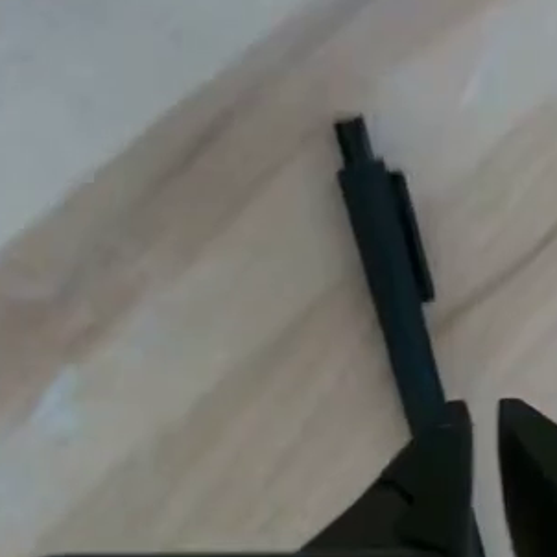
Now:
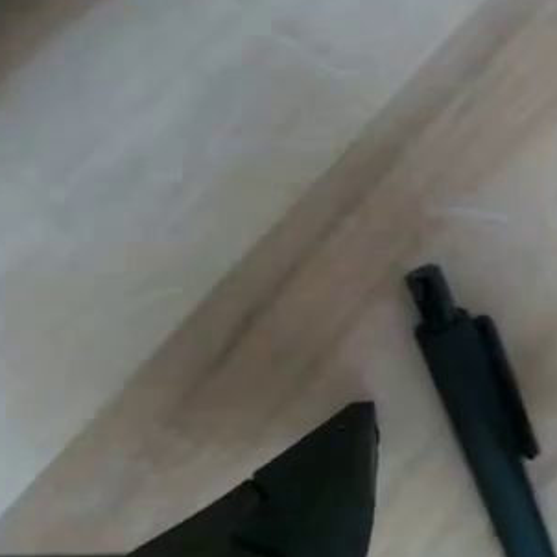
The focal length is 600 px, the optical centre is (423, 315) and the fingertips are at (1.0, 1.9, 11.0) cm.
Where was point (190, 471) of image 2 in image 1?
[133, 274]
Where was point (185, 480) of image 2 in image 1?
[127, 282]
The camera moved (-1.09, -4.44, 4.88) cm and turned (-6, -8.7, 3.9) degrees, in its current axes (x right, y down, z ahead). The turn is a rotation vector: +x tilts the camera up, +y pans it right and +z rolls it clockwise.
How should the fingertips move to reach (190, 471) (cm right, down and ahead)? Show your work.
Same point in image 1: (133, 274)
Lens distortion: small
Corrected for the turn = (133, 274) rotated by (6, 8.7, -3.9) degrees = (232, 230)
Disparity in y = 230 - 471 = -241 px
Pixels from centre = 230 - 315 = -85 px
Depth = (focal length × move down - pixels from centre × move ahead) / disparity = (600 × (-4.44) - (-85) × 4.88) / (-241) = (-2664 - (-414.8)) / (-241) = -2249.2 / (-241) = 9.3 cm
Right of the camera = (x - centre x) × depth / focal length = (190 - 423) × 9.3 / 600 = -3.6 cm
Down from the camera = (y - centre y) × depth / focal length = (471 - 315) × 9.3 / 600 = 2.4 cm
Offset = (right, down, depth) - fingertips = (-3.6, 2.4, 9.3) - (1.0, 1.9, 11.0) = (-4.6, 0.5, -1.7) cm
Between the fingers? maybe
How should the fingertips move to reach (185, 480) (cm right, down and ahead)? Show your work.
Same point in image 1: (127, 282)
Lens distortion: small
Corrected for the turn = (127, 282) rotated by (6, 8.7, -3.9) degrees = (227, 239)
Disparity in y = 239 - 480 = -241 px
Pixels from centre = 239 - 315 = -76 px
Depth = (focal length × move down - pixels from centre × move ahead) / disparity = (600 × (-4.44) - (-76) × 4.88) / (-241) = (-2664 - (-370.88)) / (-241) = -2293.12 / (-241) = 9.5 cm
Right of the camera = (x - centre x) × depth / focal length = (185 - 423) × 9.5 / 600 = -3.8 cm
Down from the camera = (y - centre y) × depth / focal length = (480 - 315) × 9.5 / 600 = 2.6 cm
Offset = (right, down, depth) - fingertips = (-3.8, 2.6, 9.5) - (1.0, 1.9, 11.0) = (-4.8, 0.7, -1.5) cm
Between the fingers? maybe
